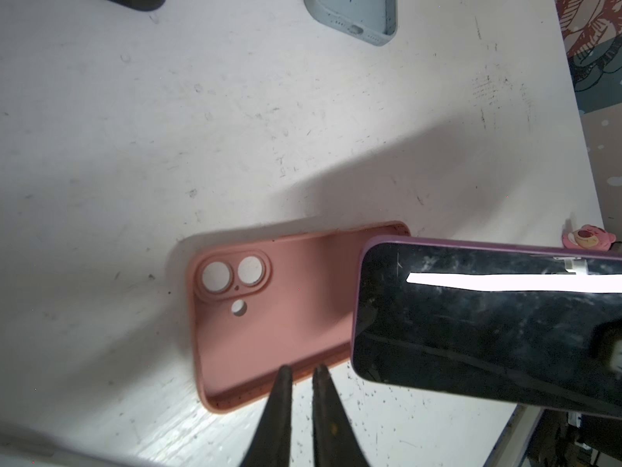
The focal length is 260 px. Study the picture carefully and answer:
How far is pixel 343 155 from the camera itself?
0.564ft

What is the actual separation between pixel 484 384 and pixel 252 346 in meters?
0.113

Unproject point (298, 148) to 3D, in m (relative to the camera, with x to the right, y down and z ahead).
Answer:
(-0.008, -0.047, 0.155)

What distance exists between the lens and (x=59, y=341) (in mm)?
100

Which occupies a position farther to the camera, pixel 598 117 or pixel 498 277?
pixel 598 117

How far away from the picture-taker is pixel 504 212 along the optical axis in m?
0.274

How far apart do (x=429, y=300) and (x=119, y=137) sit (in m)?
0.152

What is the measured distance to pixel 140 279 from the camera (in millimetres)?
114

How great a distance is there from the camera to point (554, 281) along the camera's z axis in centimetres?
11.3

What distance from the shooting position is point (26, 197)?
96 millimetres

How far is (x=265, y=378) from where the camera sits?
14.2 centimetres

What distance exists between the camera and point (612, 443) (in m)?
0.280

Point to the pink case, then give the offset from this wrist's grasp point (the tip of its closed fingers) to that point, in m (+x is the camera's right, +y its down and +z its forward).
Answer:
(273,323), offset (-0.016, -0.003, 0.050)

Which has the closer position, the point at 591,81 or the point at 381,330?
the point at 381,330

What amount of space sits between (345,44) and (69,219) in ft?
0.597

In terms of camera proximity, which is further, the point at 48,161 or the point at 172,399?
the point at 172,399

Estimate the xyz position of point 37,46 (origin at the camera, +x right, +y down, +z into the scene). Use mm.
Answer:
(-108, -69, 98)

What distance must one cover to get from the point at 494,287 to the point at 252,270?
0.368 feet
